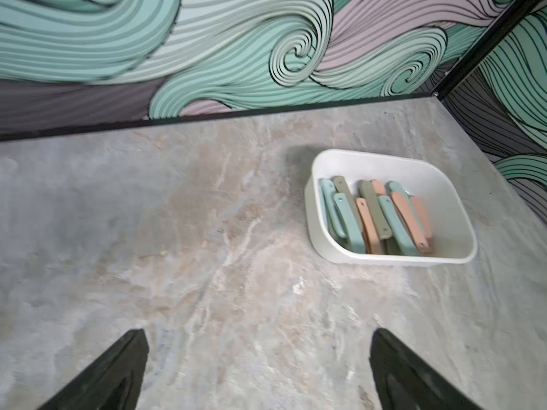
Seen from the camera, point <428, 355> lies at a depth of 32.7 centimeters.
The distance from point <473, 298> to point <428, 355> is 13.6 centimeters.
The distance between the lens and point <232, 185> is 36.6 centimeters.
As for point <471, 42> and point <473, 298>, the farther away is point <471, 42>.
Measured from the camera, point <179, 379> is 23.9 centimeters away.
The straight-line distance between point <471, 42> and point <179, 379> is 88.4 centimeters.
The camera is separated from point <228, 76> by 40.3 centimeters.
